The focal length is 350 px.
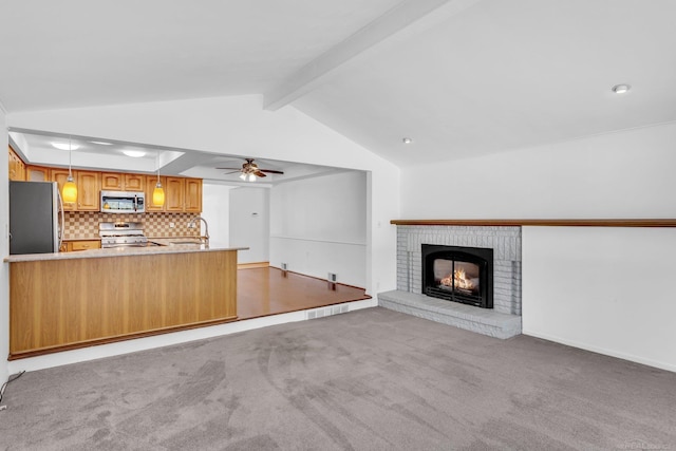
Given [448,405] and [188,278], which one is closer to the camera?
[448,405]

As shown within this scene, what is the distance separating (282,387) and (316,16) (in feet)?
9.19

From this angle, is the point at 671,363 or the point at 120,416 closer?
the point at 120,416

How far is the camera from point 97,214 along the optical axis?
680 centimetres

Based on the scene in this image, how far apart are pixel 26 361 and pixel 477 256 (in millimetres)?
5053

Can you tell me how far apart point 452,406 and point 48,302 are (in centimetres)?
368

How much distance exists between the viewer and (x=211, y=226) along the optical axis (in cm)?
1198

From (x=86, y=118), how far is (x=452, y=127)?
3.87 m

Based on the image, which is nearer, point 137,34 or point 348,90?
point 137,34

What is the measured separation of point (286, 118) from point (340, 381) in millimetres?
3244

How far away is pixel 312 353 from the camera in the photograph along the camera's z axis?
3.60 m

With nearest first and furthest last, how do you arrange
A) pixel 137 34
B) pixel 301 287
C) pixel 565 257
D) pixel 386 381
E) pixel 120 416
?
pixel 137 34 < pixel 120 416 < pixel 386 381 < pixel 565 257 < pixel 301 287

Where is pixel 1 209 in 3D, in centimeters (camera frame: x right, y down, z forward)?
(-275, -13, 288)

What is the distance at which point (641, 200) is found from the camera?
136 inches

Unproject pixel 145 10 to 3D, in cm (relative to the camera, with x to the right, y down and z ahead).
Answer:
(-96, -107, 175)

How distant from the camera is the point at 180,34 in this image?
7.05 ft

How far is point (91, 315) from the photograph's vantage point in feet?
11.5

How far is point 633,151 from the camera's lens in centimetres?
349

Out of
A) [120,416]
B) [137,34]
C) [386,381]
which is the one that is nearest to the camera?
[137,34]

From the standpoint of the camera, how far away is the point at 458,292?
16.5 feet

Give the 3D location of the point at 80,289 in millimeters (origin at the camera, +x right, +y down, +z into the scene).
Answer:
(-2517, 631, 3449)

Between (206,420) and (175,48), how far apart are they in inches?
98.6

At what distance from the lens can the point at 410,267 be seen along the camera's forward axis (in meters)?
5.71
